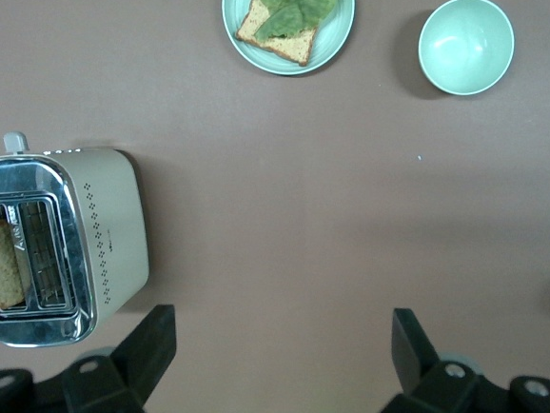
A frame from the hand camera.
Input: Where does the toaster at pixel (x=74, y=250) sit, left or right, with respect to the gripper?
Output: left
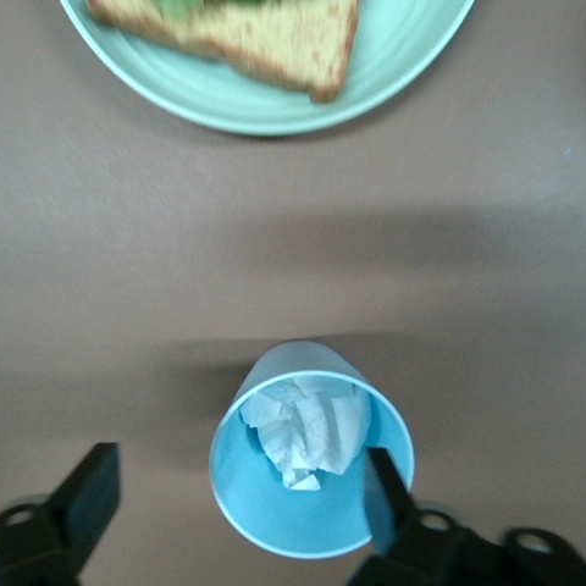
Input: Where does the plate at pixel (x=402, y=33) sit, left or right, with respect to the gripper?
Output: right
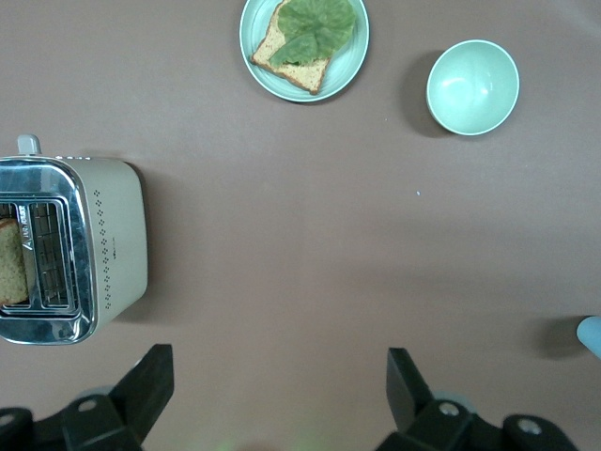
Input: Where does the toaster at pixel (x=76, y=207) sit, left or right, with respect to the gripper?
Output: left
